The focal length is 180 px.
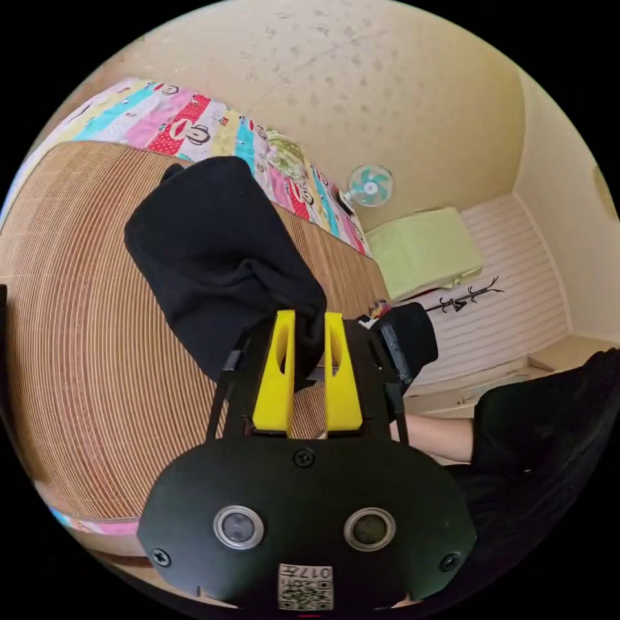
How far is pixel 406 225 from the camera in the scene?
6.172ft

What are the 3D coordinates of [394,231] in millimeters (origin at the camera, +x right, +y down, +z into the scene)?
(973, -1024, 1948)

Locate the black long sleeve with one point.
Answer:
(212, 252)

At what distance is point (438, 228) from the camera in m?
1.748

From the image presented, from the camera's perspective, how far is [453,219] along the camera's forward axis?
167.8 centimetres

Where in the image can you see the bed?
[78,335]

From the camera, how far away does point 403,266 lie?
1.960 meters

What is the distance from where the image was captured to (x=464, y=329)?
1926 mm

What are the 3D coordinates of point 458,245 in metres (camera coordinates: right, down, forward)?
(1.758, -0.858, 1.690)

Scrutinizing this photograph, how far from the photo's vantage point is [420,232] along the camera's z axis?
182.7 cm

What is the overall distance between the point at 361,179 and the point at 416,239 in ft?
3.680

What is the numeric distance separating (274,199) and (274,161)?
329 millimetres

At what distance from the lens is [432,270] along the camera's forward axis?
6.049 feet

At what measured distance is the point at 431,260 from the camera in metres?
1.827
